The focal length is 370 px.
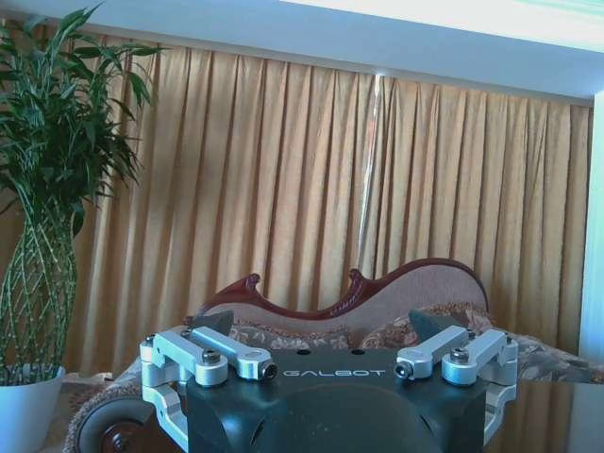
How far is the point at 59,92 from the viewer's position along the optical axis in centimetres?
196.2

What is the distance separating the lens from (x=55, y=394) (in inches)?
71.06

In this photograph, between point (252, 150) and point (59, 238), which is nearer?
point (59, 238)

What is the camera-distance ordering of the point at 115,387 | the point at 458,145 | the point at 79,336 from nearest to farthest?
the point at 115,387 → the point at 79,336 → the point at 458,145

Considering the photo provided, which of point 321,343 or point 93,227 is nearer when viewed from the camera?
point 321,343

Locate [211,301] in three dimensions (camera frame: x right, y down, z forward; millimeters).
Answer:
(-489, 376, 1994)

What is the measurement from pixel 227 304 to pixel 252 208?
818mm

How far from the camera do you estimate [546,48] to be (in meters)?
2.003

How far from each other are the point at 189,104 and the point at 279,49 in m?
0.726

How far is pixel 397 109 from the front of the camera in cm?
273.6

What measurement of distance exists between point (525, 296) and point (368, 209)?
1396 millimetres

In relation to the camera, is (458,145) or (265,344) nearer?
(265,344)

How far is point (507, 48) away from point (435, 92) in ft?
2.472

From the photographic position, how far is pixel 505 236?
281.3cm

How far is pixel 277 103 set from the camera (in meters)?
2.620

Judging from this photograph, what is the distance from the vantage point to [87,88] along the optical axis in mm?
1975

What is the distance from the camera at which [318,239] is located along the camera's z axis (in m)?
2.634

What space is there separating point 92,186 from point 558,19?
2521 millimetres

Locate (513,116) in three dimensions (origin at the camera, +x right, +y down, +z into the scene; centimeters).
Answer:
(162.6, -88.7, 284.9)

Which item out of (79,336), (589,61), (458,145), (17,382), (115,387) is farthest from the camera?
(458,145)

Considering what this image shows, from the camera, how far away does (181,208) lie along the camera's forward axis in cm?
254.3

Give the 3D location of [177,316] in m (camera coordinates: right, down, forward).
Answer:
(-0.843, 0.574, 2.502)

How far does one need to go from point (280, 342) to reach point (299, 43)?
5.678 ft
